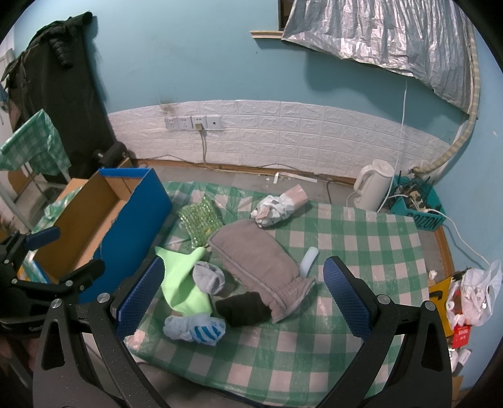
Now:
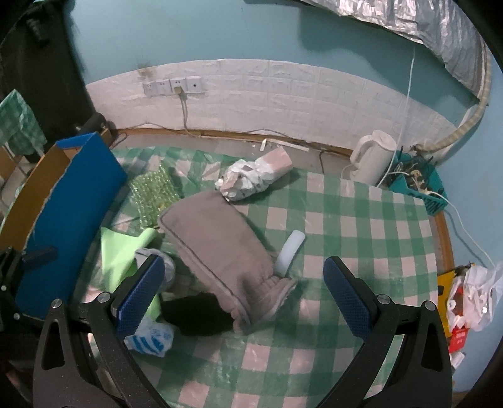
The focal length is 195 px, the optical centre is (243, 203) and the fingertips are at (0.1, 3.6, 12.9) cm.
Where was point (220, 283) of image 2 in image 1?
[262, 284]
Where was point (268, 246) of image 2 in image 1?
[292, 258]
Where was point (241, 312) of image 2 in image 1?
[278, 302]
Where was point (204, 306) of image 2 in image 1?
[250, 301]
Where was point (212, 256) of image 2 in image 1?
[254, 266]
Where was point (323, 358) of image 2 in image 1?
[338, 341]
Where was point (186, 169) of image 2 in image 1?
[224, 202]
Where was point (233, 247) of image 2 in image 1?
[269, 259]
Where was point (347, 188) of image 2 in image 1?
[348, 213]
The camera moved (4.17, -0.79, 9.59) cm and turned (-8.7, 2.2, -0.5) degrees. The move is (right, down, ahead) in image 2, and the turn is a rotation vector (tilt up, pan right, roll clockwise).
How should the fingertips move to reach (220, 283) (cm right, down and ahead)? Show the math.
In image 1: (262, 284)
Lens distortion: too large to triangulate
Depth by eye: about 19.5 cm
Right of the camera: about -2.4 cm
Down from the camera: about 8.6 cm
Offset = (right, down, depth) - fingertips = (-2.4, 8.6, 19.5) - (0.1, 3.6, 12.9) = (-2.5, 5.0, 6.6) cm
Between the fingers? no
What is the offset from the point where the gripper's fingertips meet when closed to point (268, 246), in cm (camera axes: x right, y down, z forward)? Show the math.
In image 1: (292, 258)
Lens distortion: too large to triangulate
Depth by eye: about 26.9 cm
Right of the camera: about 3.6 cm
Down from the camera: about 6.2 cm
Offset = (right, down, depth) - fingertips = (3.6, 6.2, 26.9) - (0.1, 3.6, 12.9) = (3.5, 2.6, 14.0) cm
Between the fingers? no
